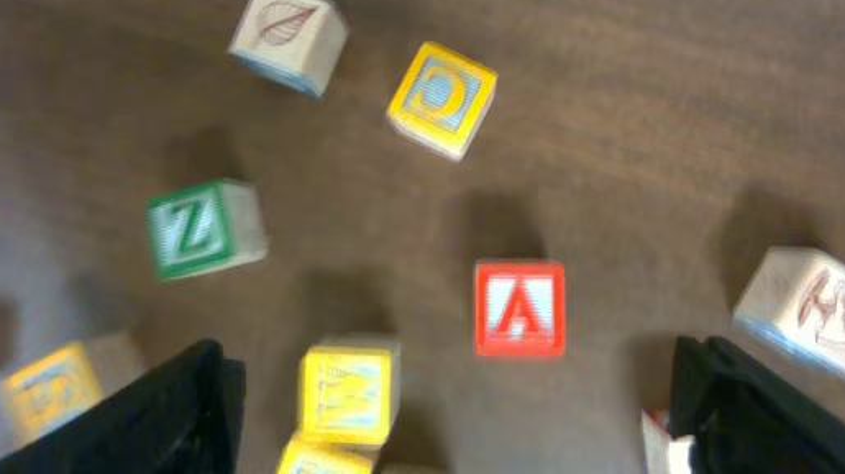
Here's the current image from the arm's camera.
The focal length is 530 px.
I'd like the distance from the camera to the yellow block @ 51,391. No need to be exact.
19 cm
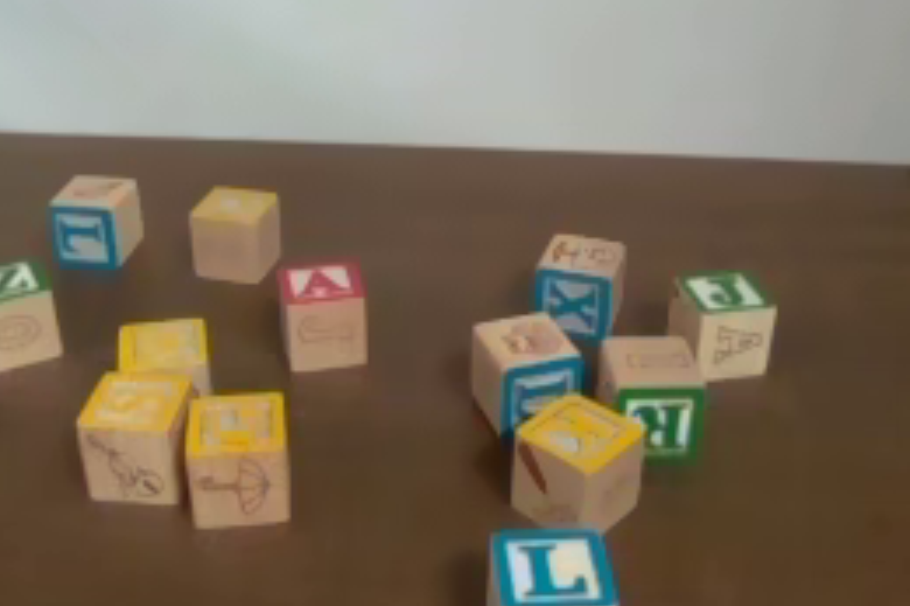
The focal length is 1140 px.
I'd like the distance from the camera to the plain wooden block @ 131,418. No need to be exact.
37 cm
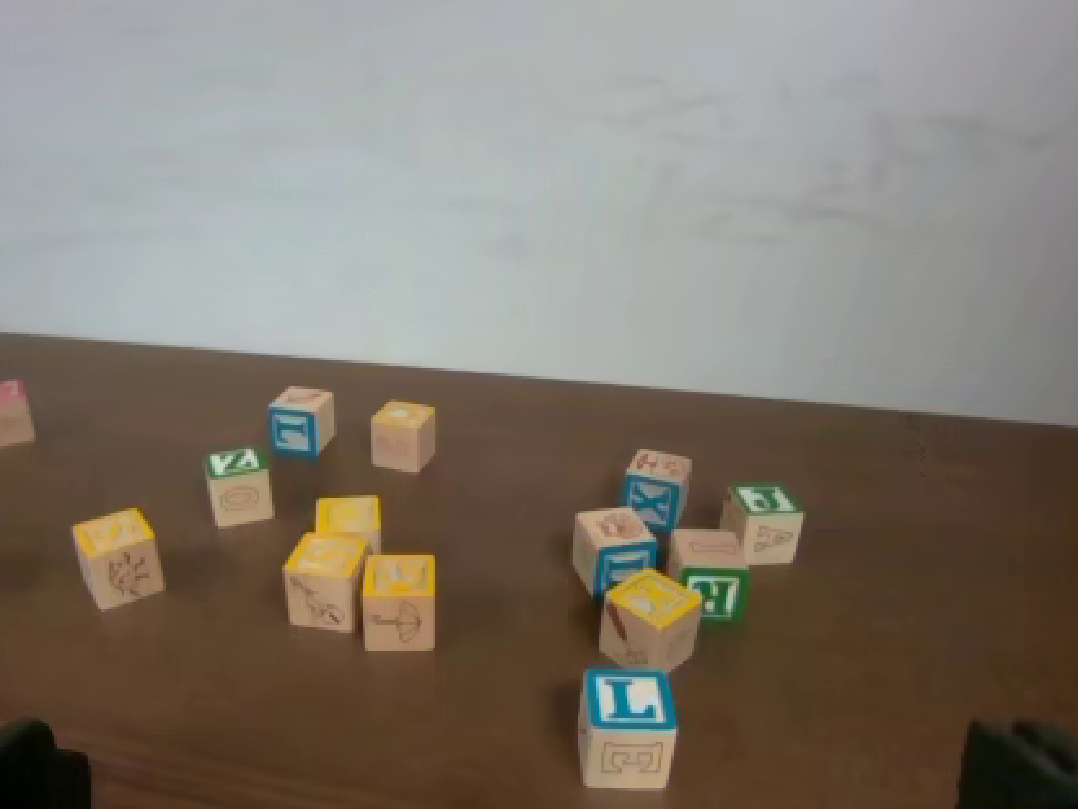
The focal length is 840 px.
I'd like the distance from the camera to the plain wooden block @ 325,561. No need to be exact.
37 cm
